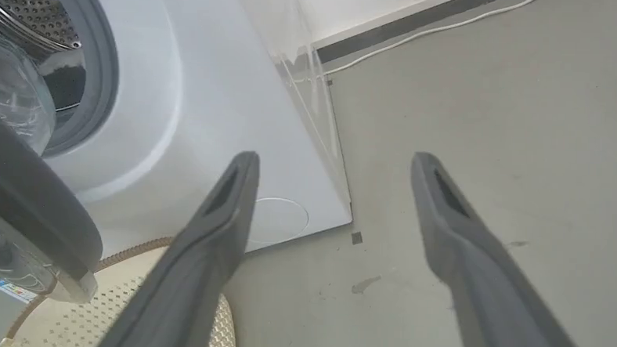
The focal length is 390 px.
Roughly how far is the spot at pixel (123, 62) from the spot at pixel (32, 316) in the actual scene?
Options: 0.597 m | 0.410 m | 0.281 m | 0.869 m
0.410 m

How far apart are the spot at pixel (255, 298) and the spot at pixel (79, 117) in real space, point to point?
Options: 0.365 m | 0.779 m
0.365 m

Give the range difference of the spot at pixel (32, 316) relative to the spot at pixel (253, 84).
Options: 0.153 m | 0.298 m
0.153 m

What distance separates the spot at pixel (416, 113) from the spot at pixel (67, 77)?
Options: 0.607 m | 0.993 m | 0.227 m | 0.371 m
0.607 m

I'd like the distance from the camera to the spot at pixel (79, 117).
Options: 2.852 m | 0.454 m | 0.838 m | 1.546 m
0.454 m

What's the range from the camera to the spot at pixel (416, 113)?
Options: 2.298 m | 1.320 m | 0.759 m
0.759 m

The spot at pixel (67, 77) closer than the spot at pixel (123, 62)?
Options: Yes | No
No

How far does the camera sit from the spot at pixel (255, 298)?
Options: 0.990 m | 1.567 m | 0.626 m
0.626 m

